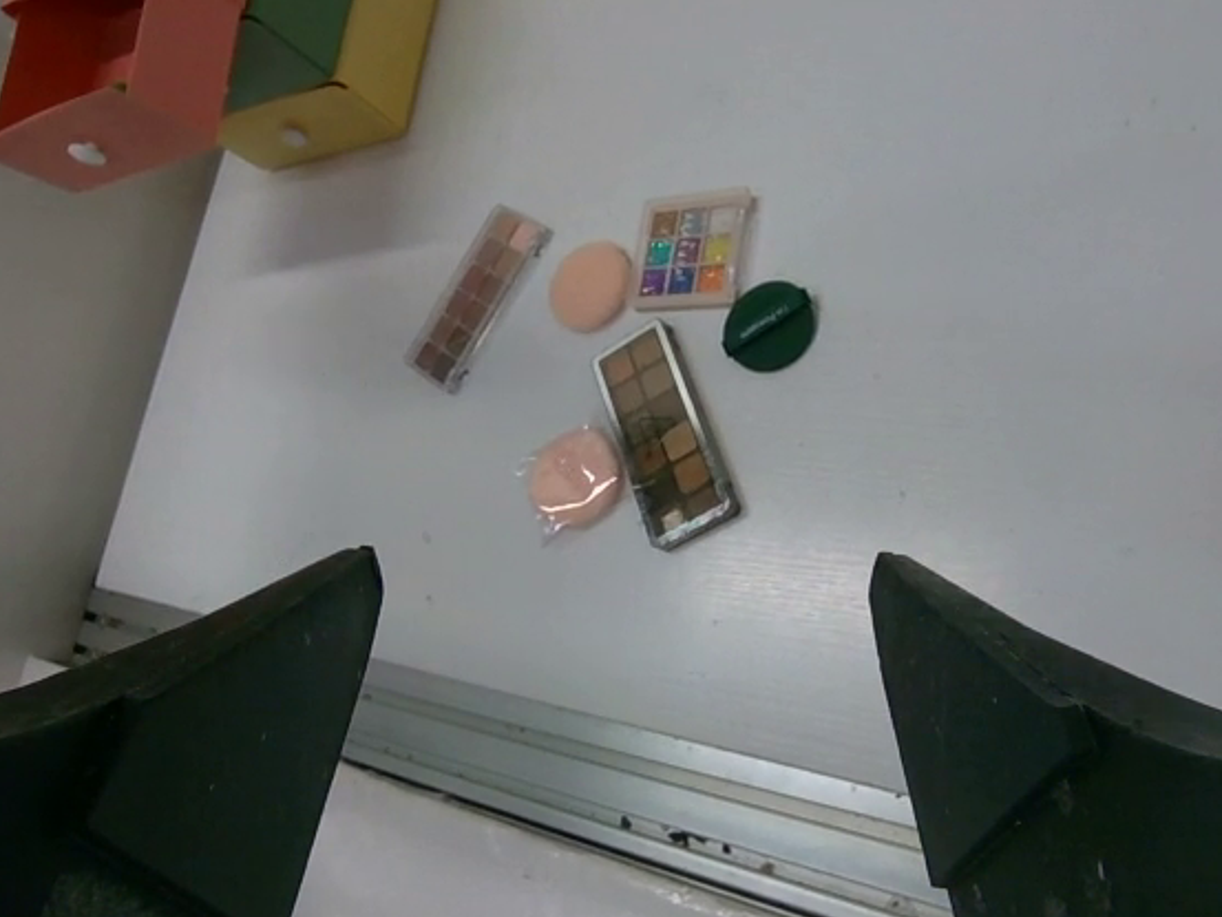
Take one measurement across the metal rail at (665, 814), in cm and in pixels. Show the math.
Real size ≈ 6.6 cm
Edge pixels: (649, 864), (690, 743)
Apparent size = √((690 - 649)² + (864 - 743)²) = 128 px
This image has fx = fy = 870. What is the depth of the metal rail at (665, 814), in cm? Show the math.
Depth = focal length × real size / apparent size = 870 × 6.6 / 128 = 44.9 cm
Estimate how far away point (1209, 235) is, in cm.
37.7
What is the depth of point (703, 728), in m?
0.441
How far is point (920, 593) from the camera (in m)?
0.124
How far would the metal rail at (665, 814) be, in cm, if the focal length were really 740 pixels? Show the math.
Depth = focal length × real size / apparent size = 740 × 6.6 / 128 = 38.2 cm
